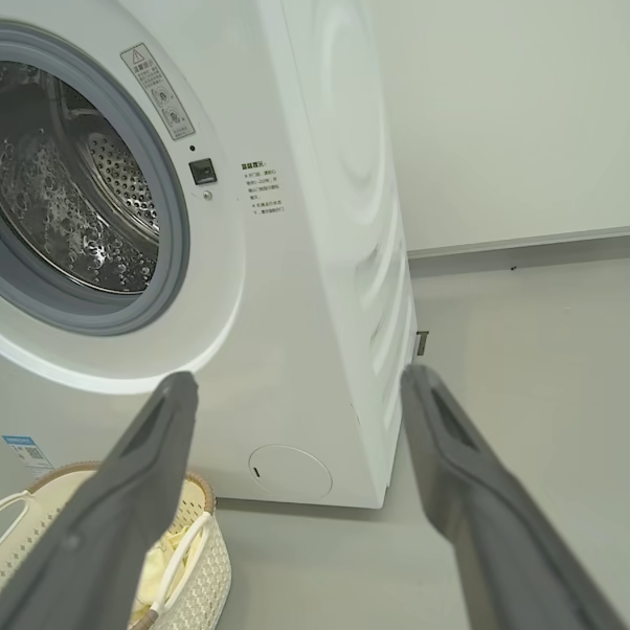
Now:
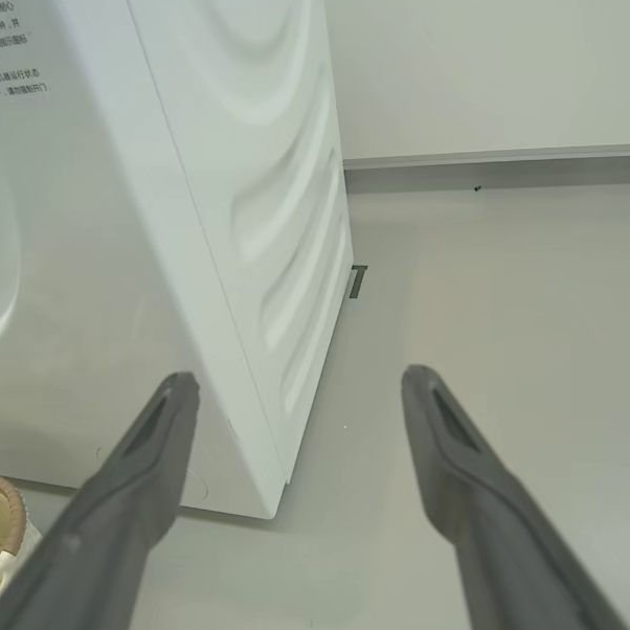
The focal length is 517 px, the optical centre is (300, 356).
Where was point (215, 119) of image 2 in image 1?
[348, 223]
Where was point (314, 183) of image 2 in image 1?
[392, 264]
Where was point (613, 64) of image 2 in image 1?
[611, 167]
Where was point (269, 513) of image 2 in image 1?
[378, 504]
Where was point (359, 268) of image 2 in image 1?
[423, 333]
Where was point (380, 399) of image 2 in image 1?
hidden
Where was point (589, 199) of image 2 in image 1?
[608, 270]
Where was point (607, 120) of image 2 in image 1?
[613, 208]
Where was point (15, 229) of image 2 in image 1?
[235, 290]
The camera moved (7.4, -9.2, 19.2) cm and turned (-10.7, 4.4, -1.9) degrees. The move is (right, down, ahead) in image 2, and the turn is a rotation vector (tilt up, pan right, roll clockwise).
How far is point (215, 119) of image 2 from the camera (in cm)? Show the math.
Match in image 1: (348, 223)
Lens distortion: small
Without the rotation = (348, 223) rotated by (10.7, -4.4, 1.9) degrees = (316, 116)
Parallax in x = 316 - 215 = 101 px
Pixels from centre = 316 - 300 = 16 px
Depth = (focal length × move right - pixels from centre × move ahead) / parallax = (517 × 7.4 - 16 × 19.2) / 101 = (3825.8 - 307.2) / 101 = 3518.6 / 101 = 34.8 cm
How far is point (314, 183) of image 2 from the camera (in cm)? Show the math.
Match in image 1: (392, 264)
Lens distortion: small
Without the rotation = (392, 264) rotated by (10.7, -4.4, 1.9) degrees = (360, 164)
Parallax in x = 360 - 314 = 46 px
Pixels from centre = 360 - 300 = 60 px
Depth = (focal length × move right - pixels from centre × move ahead) / parallax = (517 × 7.4 - 60 × 19.2) / 46 = (3825.8 - 1152) / 46 = 2673.8 / 46 = 58.1 cm
